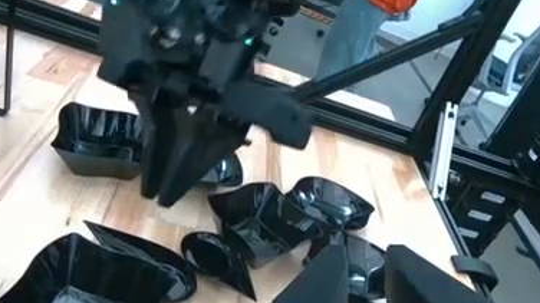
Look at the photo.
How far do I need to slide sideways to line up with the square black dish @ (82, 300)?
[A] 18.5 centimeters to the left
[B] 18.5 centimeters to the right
A
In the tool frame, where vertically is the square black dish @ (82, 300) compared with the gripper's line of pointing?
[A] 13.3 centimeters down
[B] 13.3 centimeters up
A
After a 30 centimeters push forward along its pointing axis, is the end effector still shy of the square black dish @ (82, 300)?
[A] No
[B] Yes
A
